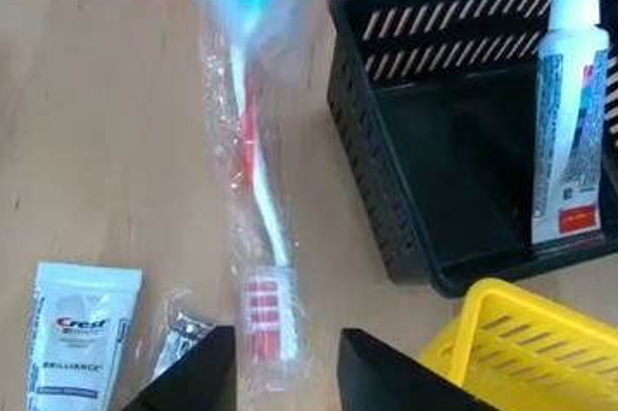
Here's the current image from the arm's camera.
Within the frame, could more equal-width items be lined up side by side to the right of the white tube than to its left?
no
Would an arrow drawn from the gripper pointing away from the white tube aim to the right or left?
left
